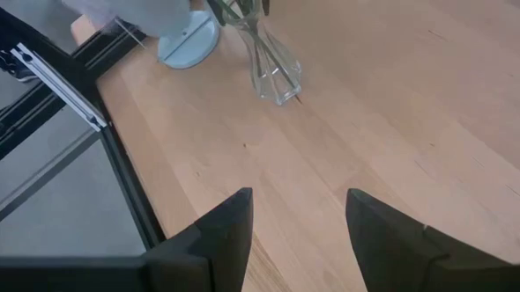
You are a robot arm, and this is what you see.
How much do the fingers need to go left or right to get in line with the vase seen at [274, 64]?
Left by 7 mm.
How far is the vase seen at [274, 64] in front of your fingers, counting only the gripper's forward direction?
297 mm.
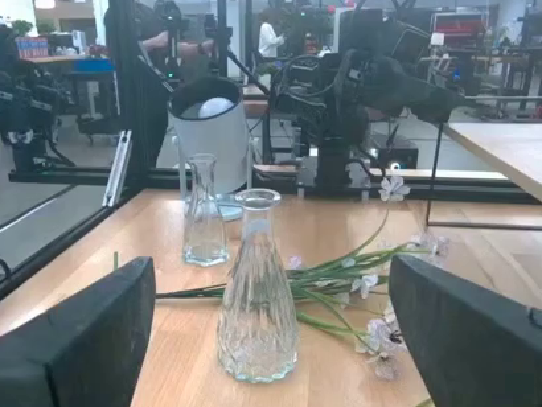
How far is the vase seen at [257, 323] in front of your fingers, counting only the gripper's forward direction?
174 mm.
